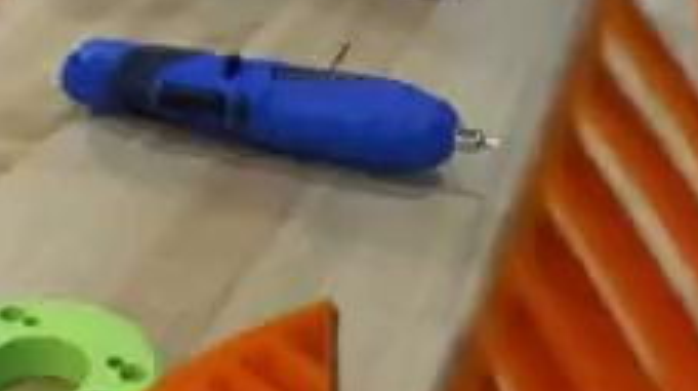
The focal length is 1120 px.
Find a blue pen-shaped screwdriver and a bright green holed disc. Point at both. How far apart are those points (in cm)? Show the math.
Blue pen-shaped screwdriver: at (250, 103), depth ~ 55.7 cm
Bright green holed disc: at (23, 389), depth ~ 41.2 cm
Offset across the image ~ 15.0 cm
Depth offset = 55.7 - 41.2 = 14.5 cm
Total distance = sqrt(offset across the image**2 + depth offset**2) = sqrt(15.0**2 + 14.5**2) = 20.9 cm
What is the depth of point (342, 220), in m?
0.532
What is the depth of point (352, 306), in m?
0.478
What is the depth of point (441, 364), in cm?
45.2
